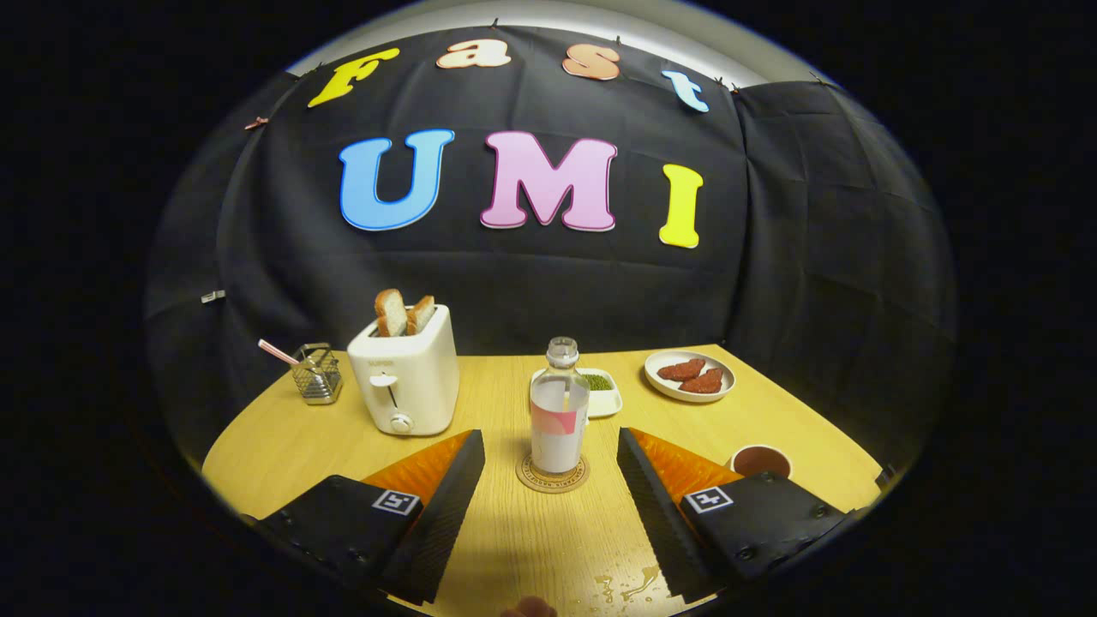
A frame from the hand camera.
**Question:** If this were one lens of a stereo pair, which would show the smaller disparity between left and right images: the cup or the toaster?
**Answer:** the toaster

**Question:** Which direction, left or right, should a viewer glance to move from the toaster over to the cup in this picture?
**Answer:** right

**Question:** Which direction, left or right, must x grow across the image so that the bottle at (559, 410) gets a smaller x than the cup?
**Answer:** right

**Question:** To stretch a string straight from the camera to one object, which needs the longer string, the toaster or the cup?
**Answer:** the toaster

